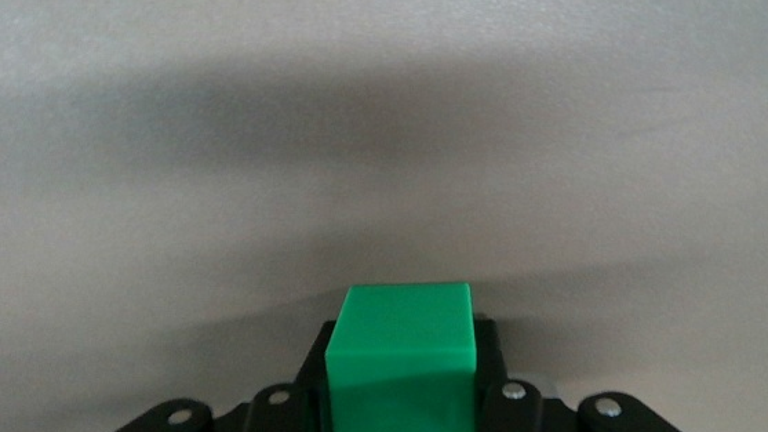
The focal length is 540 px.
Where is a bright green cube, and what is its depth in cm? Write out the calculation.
Location: (400, 358)
Endpoints: (330, 381), (474, 377)
Size in pixels = √((474 − 330)² + (381 − 377)²) = 144 px
Physical size ≈ 3.3 cm
Depth = focal length × physical size ÷ size in pixels = 540 × 3.3 ÷ 144 = 12.4 cm
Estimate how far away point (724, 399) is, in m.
0.159
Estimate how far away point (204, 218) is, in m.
0.144
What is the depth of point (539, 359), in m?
0.155
